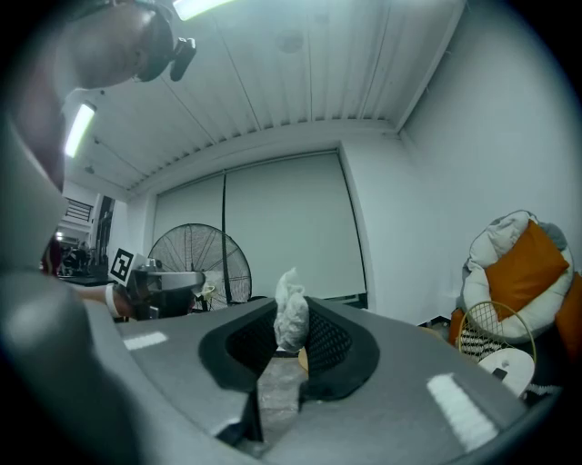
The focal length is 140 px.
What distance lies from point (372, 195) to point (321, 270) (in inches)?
40.59

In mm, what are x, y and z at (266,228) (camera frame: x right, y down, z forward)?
(-327, -27, 1683)

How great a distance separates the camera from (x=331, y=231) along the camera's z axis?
1582mm

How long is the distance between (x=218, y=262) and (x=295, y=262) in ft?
2.928

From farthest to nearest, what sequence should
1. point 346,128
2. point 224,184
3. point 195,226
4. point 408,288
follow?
1. point 224,184
2. point 346,128
3. point 408,288
4. point 195,226

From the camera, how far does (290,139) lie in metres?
1.595

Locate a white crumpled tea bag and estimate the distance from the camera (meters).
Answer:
(292,316), 0.091 meters

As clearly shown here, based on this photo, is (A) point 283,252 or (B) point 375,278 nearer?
(B) point 375,278

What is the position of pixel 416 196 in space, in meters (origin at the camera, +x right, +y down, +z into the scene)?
(1.505, -0.417, 1.326)

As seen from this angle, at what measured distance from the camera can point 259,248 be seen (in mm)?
1652

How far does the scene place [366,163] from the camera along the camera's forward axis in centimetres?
148.0

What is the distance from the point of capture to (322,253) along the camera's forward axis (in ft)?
5.087

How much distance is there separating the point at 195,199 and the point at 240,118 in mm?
1401

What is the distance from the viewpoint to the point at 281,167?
5.953 ft

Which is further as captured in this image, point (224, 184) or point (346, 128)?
point (224, 184)

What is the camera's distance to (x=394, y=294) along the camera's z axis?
3.902 ft

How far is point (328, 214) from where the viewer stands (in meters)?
1.620

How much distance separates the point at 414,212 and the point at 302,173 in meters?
1.491
